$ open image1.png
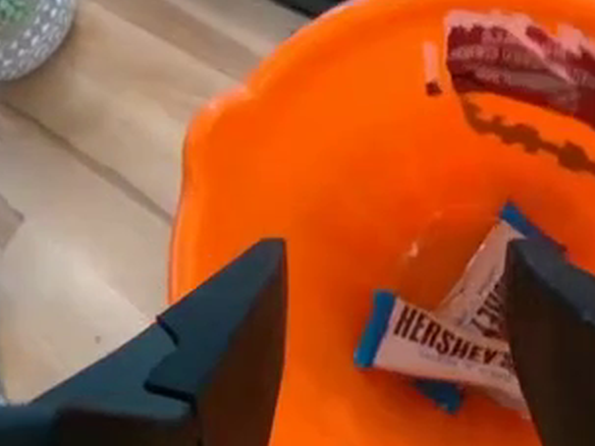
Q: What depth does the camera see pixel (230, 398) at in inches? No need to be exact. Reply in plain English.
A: The camera sees pixel (230, 398) at a depth of 3 inches.
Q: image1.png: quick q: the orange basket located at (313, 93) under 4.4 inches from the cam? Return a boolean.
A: false
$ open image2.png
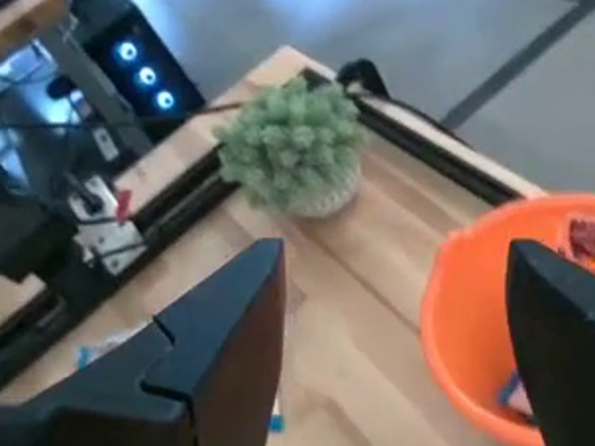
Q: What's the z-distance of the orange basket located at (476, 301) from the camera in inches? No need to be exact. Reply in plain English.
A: From the lens, the orange basket located at (476, 301) is about 18 inches away.
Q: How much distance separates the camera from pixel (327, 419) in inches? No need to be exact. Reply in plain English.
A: The estimated depth of pixel (327, 419) from the camera is 22 inches.
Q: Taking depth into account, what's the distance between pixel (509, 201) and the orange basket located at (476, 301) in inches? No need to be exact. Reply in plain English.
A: The distance separating pixel (509, 201) and the orange basket located at (476, 301) is roughly 7 inches.
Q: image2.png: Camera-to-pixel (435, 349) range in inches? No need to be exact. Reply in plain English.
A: The photo places pixel (435, 349) at a depth of 16 inches.
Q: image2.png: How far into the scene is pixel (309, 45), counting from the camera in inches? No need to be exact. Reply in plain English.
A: The camera depth at pixel (309, 45) is 97 inches.
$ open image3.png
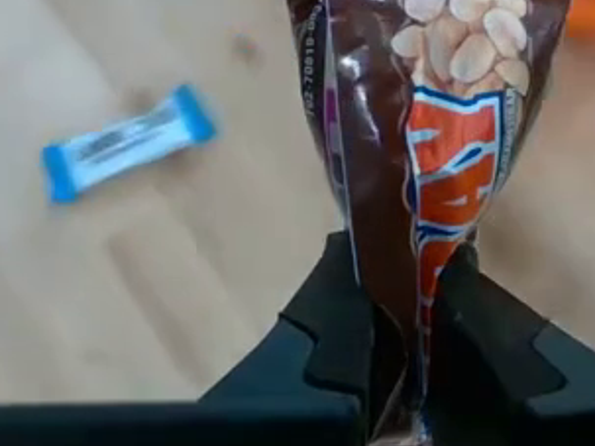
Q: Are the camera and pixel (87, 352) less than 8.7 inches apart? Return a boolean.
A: false
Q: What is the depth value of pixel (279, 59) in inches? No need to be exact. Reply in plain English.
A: Along the camera's viewing axis, pixel (279, 59) is 14 inches out.
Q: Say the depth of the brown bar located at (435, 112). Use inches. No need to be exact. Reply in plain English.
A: From the lens, the brown bar located at (435, 112) is about 3 inches away.
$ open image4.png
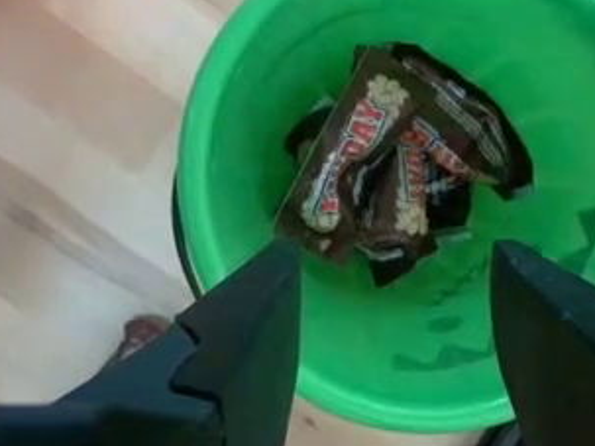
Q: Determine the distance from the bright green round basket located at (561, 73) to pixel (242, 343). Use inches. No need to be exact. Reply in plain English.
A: Straight-line distance, the bright green round basket located at (561, 73) to pixel (242, 343): 8 inches.
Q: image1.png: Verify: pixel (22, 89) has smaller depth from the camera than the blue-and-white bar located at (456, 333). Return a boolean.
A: false
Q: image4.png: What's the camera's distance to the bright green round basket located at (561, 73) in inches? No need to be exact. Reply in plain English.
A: The photo places the bright green round basket located at (561, 73) at a depth of 9 inches.
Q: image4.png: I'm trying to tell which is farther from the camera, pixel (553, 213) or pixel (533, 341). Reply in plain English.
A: Between pixel (553, 213) and pixel (533, 341), the one lying at greater depth is pixel (553, 213).
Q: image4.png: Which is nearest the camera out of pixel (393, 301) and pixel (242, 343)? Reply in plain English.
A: Looking at pixel (393, 301) and pixel (242, 343), the camera sits closer to pixel (242, 343).
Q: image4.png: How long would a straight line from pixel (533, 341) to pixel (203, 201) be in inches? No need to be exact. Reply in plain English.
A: In the real scene, pixel (533, 341) and pixel (203, 201) are separated by 5 inches, point to point.
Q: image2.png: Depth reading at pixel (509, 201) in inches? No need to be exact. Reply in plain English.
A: Along the camera's viewing axis, pixel (509, 201) is 23 inches out.
